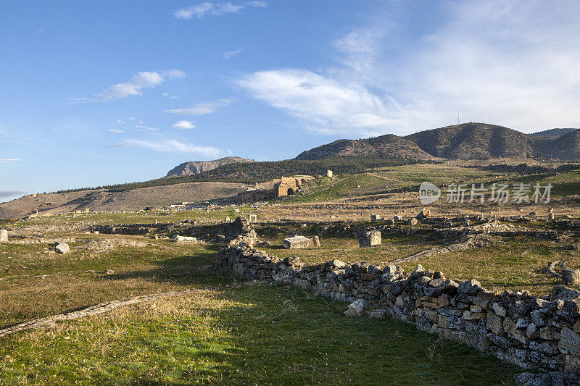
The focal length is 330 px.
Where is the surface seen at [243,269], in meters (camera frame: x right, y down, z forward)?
(-2.85, 4.71, 20.69)

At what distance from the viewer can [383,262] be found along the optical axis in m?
19.7

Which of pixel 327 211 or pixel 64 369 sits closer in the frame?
pixel 64 369

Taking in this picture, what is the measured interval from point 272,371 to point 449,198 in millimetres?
59277

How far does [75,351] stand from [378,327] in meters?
7.71

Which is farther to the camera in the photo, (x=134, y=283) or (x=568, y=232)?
(x=568, y=232)

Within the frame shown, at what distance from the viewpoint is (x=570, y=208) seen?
4072cm

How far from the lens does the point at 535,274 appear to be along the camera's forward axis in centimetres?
1495

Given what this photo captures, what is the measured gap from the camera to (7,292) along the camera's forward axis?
52.3 ft

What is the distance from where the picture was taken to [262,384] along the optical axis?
246 inches

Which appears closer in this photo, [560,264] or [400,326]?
[400,326]

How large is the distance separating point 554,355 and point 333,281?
25.6 feet

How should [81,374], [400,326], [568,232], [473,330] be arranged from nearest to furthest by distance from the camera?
[81,374], [473,330], [400,326], [568,232]

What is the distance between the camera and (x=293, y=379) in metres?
6.46

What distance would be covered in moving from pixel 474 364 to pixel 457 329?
1239 mm

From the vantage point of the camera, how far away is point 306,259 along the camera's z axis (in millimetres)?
22641

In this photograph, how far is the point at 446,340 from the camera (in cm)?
843

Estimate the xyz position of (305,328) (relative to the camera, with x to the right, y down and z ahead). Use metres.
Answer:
(0.46, 3.97, 9.80)

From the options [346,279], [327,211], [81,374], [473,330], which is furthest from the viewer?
[327,211]

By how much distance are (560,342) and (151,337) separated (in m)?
9.01

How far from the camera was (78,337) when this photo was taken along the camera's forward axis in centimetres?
839

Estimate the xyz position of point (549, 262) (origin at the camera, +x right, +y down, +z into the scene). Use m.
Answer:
(13.52, 3.63, 17.44)

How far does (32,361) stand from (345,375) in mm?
6460
